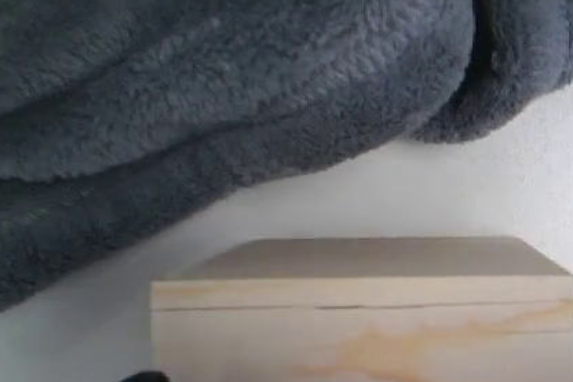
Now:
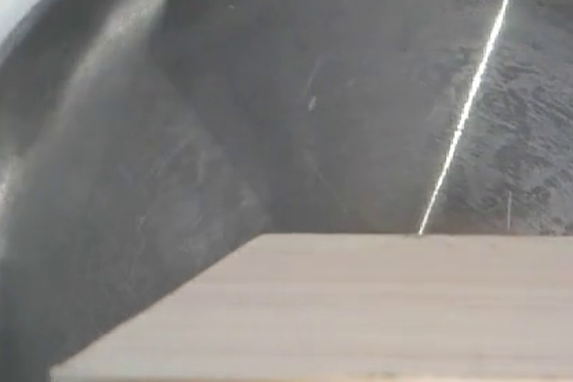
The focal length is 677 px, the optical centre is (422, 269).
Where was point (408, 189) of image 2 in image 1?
out of view
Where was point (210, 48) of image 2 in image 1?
out of view
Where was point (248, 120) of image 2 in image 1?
out of view
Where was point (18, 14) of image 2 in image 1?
out of view
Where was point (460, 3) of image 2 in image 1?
out of view
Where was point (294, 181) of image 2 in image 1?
out of view
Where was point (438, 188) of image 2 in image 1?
out of view
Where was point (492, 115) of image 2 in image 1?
out of view
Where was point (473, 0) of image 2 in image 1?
out of view
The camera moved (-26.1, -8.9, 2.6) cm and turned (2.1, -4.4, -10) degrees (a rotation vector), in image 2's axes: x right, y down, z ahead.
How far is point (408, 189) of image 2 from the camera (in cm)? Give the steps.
In image 1: out of view, so can't triangulate
Depth ≈ 18.9 cm
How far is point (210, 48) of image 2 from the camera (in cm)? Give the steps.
In image 1: out of view, so can't triangulate
Depth ≈ 19.0 cm
